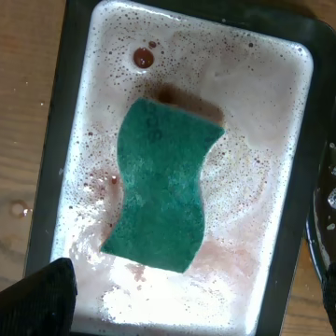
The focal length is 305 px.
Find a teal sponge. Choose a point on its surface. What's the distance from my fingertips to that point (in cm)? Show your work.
Where the fingertips would meet: pixel (196, 275), depth ≈ 9.5 cm
Teal sponge: pixel (162, 187), depth ≈ 21.5 cm
Forward = object depth - fingertip depth = 21.5 - 9.5 = 12.0 cm
Right of the fingertips ≈ -2.5 cm
Down from the fingertips ≈ -2.0 cm
Distance = √(forward² + right² + down²) = √(12.0² + (-2.5)² + (-2.0)²) = 12.4 cm
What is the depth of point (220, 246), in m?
0.248
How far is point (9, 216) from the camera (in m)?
0.233
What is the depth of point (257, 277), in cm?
25.5
